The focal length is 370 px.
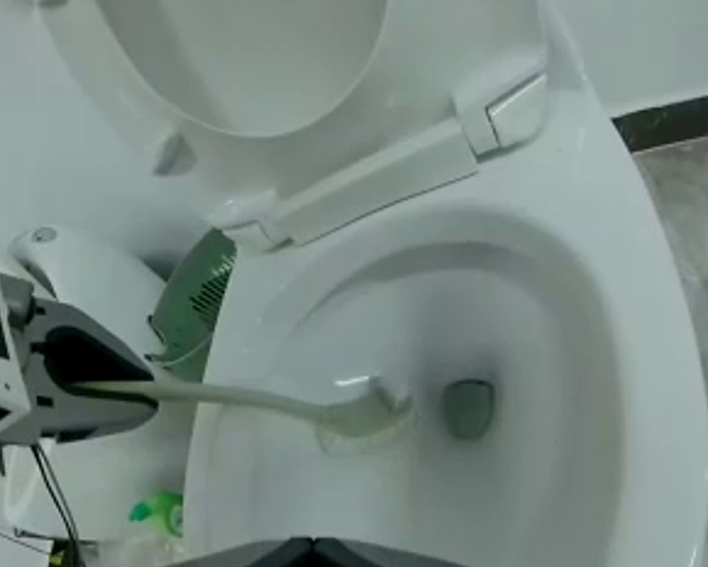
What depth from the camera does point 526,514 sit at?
257 mm

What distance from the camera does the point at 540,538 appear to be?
0.222m

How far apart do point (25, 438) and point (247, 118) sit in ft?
0.954

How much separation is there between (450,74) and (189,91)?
213 millimetres

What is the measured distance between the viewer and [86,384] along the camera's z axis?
0.711ft

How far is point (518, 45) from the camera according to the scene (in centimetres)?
23.0

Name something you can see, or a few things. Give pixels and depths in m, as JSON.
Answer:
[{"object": "brush", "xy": [272, 399], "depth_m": 0.327}]

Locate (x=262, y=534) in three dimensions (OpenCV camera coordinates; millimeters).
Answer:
(-76, 208, 256)

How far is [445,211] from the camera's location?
0.946 ft

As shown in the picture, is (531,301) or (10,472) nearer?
(531,301)

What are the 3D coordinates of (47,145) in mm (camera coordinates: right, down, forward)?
(-719, -371, 725)

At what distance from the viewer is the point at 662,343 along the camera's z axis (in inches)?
5.93

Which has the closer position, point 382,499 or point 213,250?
point 382,499

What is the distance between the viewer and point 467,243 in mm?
302

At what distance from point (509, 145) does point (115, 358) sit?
0.328 m

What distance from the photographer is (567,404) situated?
27.3 cm

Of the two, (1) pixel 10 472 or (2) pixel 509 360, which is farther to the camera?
(1) pixel 10 472

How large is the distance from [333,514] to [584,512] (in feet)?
0.813
